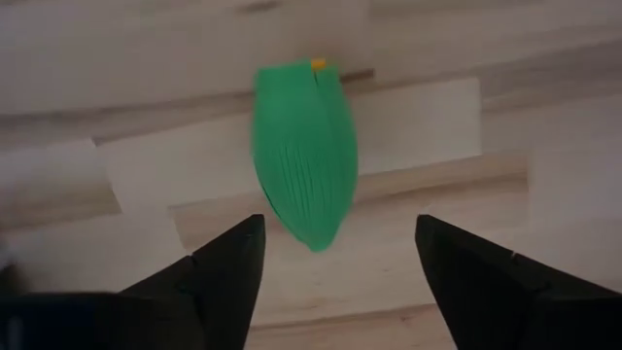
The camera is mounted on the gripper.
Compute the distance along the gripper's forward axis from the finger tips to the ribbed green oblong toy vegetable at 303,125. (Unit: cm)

2.2 centimeters.

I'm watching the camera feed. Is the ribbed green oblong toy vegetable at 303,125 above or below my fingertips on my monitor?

In the photo, the ribbed green oblong toy vegetable at 303,125 is above the fingertips.

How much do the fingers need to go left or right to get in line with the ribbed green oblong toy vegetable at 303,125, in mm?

Probably 14 millimeters to the left.

